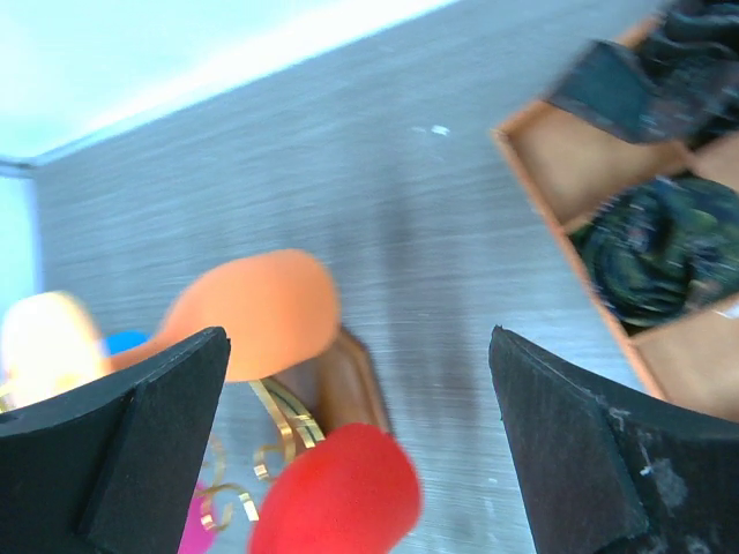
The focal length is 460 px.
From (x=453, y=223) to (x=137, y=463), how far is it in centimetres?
33.7

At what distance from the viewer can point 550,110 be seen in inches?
13.39

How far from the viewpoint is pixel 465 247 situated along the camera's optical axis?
1.273 feet

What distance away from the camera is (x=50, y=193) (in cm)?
71.9

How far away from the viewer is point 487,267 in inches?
14.95

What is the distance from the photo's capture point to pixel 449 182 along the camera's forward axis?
0.392 metres

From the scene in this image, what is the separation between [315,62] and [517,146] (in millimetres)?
227

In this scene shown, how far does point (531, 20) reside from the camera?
352 mm

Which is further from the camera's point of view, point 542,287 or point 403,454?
point 542,287

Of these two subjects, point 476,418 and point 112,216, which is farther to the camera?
point 112,216

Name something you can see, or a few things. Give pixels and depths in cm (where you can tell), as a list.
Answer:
- red glass [341,496]
- orange-brown compartmented tray [579,151]: 33.7 cm
- blurred orange glass [248,317]

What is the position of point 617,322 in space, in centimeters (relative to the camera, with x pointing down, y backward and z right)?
(2.6, -28.9, 16.3)

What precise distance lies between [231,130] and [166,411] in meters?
0.470

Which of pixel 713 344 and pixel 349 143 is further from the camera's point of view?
pixel 349 143

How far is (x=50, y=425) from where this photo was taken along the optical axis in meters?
0.069

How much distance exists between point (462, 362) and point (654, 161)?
210 millimetres

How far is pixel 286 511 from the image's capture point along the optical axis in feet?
0.827

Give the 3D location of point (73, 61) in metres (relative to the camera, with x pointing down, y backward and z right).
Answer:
(-0.235, -0.479, -0.309)
